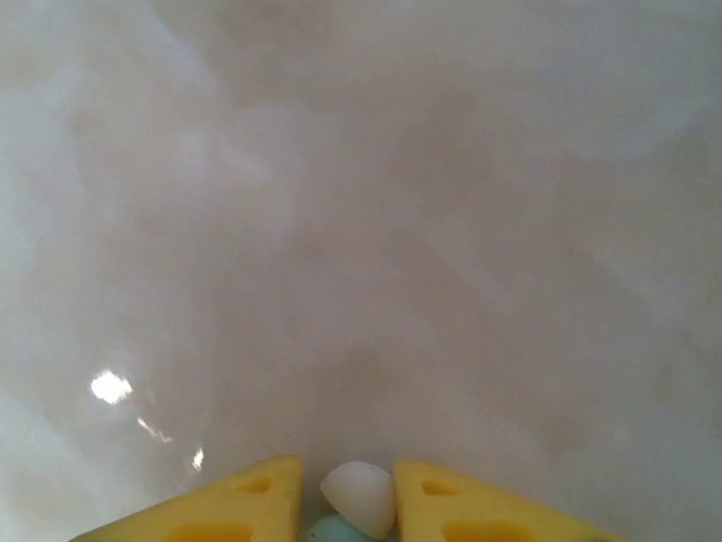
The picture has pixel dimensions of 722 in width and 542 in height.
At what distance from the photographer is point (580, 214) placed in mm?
92

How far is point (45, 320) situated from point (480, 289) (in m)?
0.074

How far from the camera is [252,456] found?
0.094 meters

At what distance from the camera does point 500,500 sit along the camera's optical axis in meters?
0.075

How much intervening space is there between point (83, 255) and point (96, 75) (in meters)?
0.030

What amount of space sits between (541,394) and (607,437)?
1.4 cm

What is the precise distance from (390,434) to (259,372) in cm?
2.5

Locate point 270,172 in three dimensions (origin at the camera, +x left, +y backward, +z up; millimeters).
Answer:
(15, -92, 16)

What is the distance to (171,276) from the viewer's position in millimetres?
93

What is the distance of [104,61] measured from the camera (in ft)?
0.298

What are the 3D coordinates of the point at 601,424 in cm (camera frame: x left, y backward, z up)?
(-4.1, -9.4, -2.6)

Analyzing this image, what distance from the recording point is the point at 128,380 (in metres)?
0.093

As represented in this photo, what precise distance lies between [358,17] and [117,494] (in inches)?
3.57

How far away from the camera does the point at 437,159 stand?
0.301 ft

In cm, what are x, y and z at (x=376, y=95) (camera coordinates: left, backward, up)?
(-0.2, -9.1, 2.9)

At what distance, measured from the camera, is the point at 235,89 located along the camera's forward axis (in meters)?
0.091

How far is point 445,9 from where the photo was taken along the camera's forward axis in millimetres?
91

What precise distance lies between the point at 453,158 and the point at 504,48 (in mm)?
20
